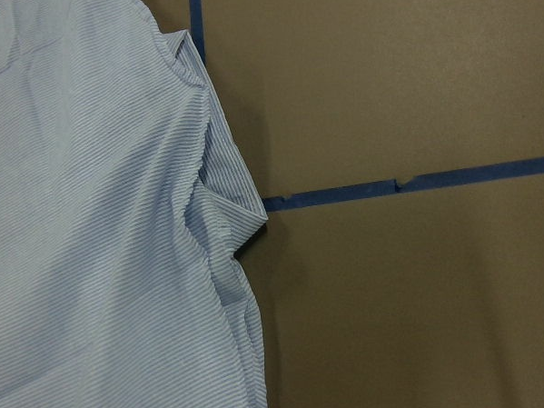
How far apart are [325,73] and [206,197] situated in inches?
4.73

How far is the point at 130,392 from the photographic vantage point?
0.271 metres

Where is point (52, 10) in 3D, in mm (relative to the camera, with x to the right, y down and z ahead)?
(-192, -169, 360)

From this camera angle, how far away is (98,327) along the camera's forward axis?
0.284 meters

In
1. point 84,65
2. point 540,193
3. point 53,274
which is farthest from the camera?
point 84,65

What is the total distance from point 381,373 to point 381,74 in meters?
0.191

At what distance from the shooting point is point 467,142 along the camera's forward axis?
0.263m

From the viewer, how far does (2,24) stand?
1.218 ft

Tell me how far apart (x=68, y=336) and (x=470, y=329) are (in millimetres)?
258

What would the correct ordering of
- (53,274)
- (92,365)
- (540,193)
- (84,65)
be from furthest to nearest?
(84,65) → (53,274) → (92,365) → (540,193)

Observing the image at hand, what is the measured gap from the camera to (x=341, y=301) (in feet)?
0.857

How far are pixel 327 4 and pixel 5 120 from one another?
27.7 centimetres

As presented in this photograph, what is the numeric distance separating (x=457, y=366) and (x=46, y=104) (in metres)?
0.352

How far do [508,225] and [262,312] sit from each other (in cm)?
15.8

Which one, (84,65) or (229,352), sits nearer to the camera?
(229,352)

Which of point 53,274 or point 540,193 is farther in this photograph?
point 53,274

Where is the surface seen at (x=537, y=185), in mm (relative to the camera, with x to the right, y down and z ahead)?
(157, -11, 249)

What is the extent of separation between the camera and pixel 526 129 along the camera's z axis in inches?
10.10

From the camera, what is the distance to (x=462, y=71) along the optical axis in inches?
10.71

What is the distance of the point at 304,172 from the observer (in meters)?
0.283

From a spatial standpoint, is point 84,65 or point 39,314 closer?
point 39,314

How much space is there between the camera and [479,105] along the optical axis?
26.5 cm

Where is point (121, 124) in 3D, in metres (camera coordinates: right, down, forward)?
(-0.112, -0.059, 0.310)
